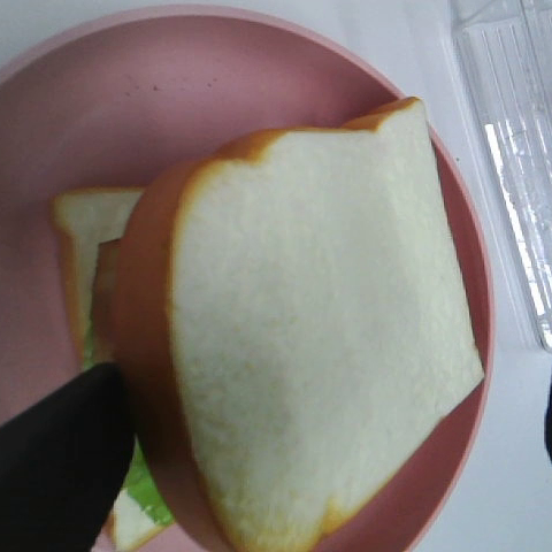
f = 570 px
The lateral move that lines the hand up with the plate at [132, 92] is 6.5cm to the left.
Along where the gripper points, the separation between its tips and the plate at [132, 92] is 8.9cm.
